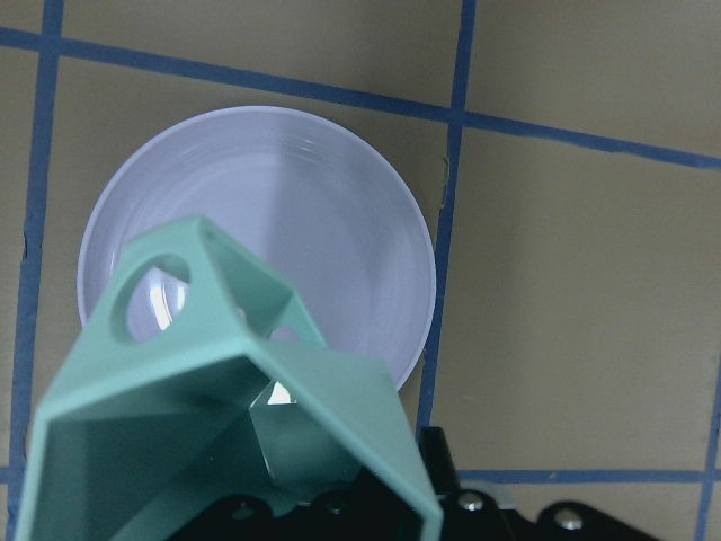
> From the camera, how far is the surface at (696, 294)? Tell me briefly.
Approximately 394 mm.
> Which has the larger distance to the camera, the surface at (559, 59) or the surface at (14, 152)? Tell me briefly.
The surface at (559, 59) is deeper.
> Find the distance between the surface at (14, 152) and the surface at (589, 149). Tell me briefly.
About 359 mm, straight-line.
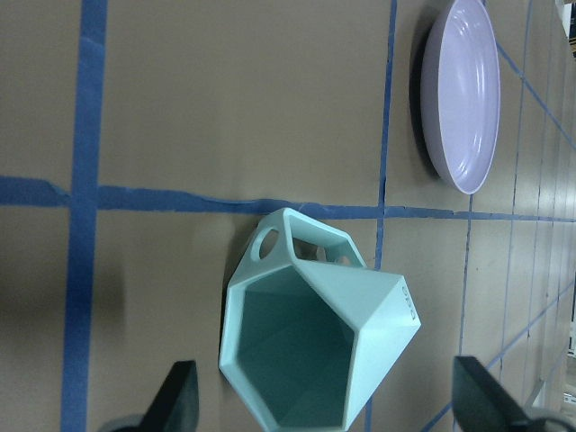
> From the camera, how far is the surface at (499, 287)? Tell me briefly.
Approximately 682 mm.
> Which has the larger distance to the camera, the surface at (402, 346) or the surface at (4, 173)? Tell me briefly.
The surface at (402, 346) is deeper.
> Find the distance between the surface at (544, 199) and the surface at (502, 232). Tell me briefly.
About 392 mm, straight-line.
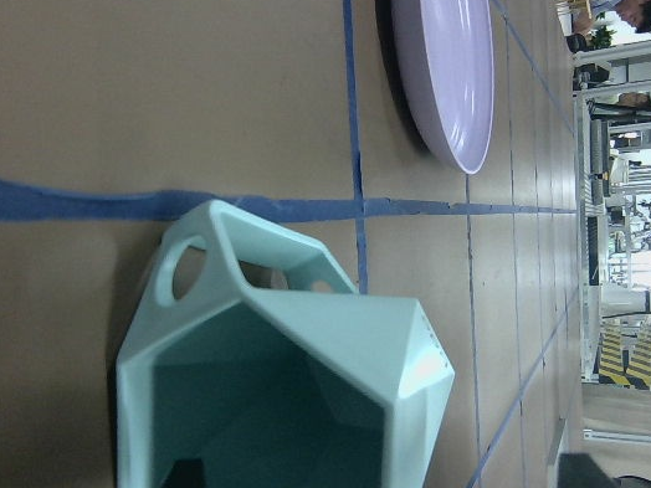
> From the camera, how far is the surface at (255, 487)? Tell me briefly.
Approximately 183 mm.
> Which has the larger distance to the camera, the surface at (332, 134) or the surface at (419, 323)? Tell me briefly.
The surface at (332, 134) is deeper.
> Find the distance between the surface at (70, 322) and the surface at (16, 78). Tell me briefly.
About 58 mm, straight-line.
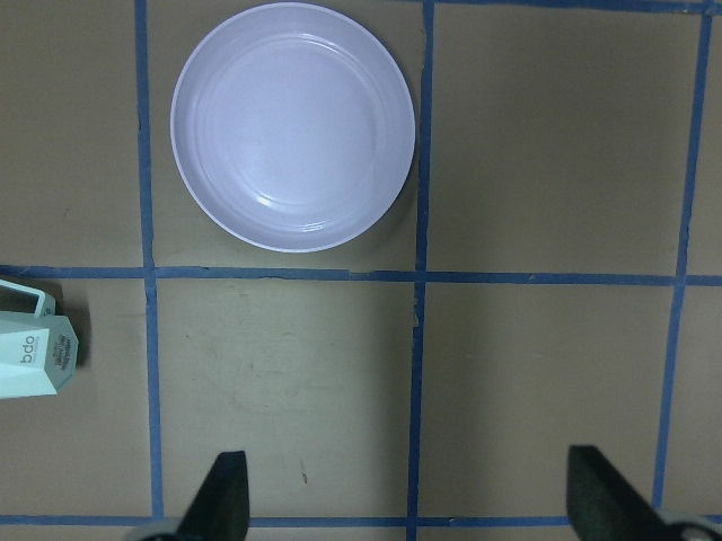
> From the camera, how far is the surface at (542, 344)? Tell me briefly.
Approximately 491 mm.
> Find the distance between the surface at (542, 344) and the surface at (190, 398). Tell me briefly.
About 332 mm, straight-line.
